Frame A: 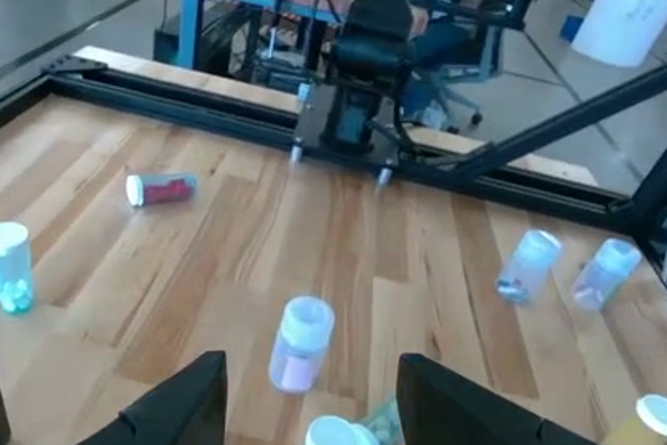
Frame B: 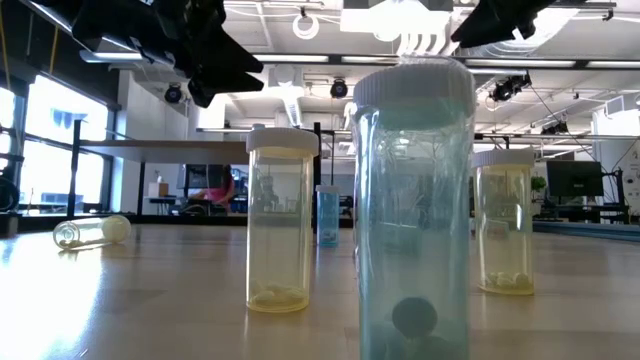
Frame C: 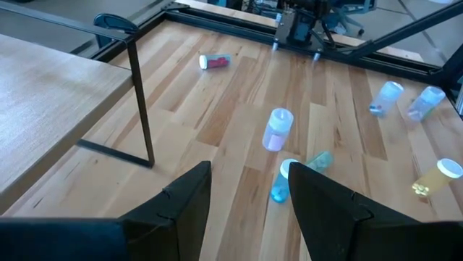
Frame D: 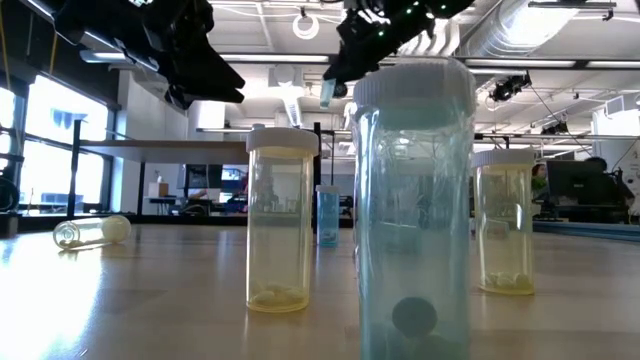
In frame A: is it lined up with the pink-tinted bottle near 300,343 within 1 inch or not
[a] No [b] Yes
[a] No
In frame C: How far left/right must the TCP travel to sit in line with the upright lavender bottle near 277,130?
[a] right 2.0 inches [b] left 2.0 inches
[a] right 2.0 inches
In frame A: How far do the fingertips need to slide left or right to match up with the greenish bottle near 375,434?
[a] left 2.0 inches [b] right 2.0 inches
[b] right 2.0 inches
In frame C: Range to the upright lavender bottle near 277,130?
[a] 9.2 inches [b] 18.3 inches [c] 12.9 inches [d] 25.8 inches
[c] 12.9 inches
